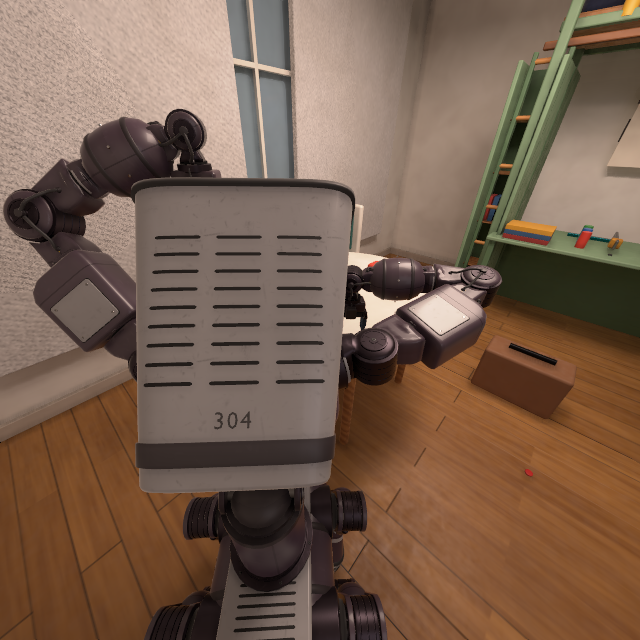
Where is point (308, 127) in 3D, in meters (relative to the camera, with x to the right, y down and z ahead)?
(-0.087, -1.460, 2.031)

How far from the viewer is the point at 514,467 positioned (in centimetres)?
139.4

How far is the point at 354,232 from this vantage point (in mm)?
2268

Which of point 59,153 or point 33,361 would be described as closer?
point 59,153

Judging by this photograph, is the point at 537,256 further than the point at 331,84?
Yes

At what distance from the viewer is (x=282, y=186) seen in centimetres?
38.5

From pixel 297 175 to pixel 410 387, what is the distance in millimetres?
1827

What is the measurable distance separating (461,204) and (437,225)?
35.5cm

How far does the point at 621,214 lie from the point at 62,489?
4.405 meters

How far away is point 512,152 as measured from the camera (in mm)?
2245

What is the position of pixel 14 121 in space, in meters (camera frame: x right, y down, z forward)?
(-1.190, -0.773, 1.043)

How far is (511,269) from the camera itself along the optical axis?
268.8 cm

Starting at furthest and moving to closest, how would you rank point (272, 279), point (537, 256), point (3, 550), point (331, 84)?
point (537, 256), point (331, 84), point (3, 550), point (272, 279)

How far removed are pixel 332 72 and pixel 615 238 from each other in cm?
234.8

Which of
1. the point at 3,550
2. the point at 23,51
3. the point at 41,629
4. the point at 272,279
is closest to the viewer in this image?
the point at 272,279

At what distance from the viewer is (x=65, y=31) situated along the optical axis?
1050 millimetres

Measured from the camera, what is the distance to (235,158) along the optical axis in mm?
1720

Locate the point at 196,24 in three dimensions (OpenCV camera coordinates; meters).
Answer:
(-0.613, -1.466, 1.329)

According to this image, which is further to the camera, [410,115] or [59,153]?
[410,115]

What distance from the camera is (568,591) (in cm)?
101.1

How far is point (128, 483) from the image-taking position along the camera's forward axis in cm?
130.3

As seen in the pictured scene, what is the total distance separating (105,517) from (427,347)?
155.5 centimetres

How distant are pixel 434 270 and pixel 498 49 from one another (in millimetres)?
3203
